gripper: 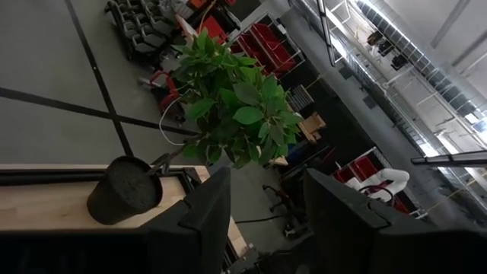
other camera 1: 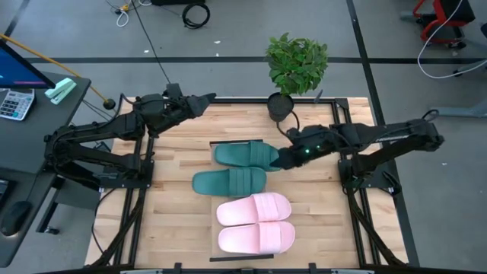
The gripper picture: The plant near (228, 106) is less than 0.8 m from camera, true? Yes.
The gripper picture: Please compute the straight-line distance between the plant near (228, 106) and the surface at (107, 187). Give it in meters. Around 0.27 m.
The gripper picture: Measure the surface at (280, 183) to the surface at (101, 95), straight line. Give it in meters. Around 3.03 m.
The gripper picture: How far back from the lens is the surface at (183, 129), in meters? Around 2.94 m.
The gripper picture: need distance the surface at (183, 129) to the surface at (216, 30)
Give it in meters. Around 1.22 m.
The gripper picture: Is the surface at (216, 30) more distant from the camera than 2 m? Yes.
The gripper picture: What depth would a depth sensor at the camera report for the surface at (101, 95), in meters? Around 2.14 m.
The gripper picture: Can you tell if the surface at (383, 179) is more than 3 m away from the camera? No.
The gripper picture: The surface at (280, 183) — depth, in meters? Around 4.22 m.
